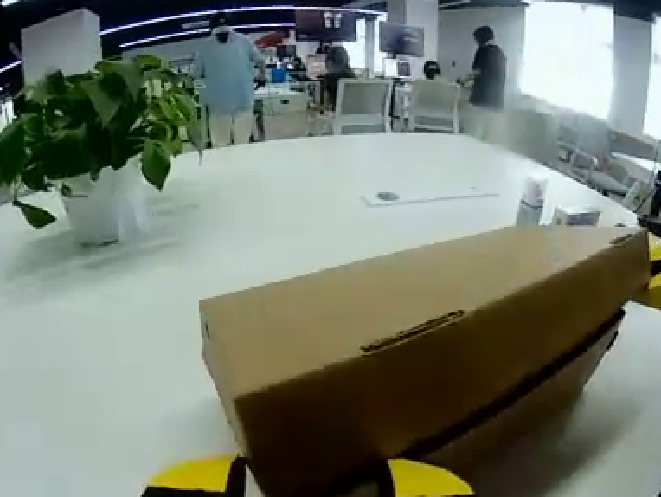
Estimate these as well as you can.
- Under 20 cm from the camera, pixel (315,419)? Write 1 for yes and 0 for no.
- 1
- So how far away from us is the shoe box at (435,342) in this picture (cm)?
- I'd estimate 10.8 cm.
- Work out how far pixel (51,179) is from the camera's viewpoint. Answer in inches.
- It's about 15.4 in away.
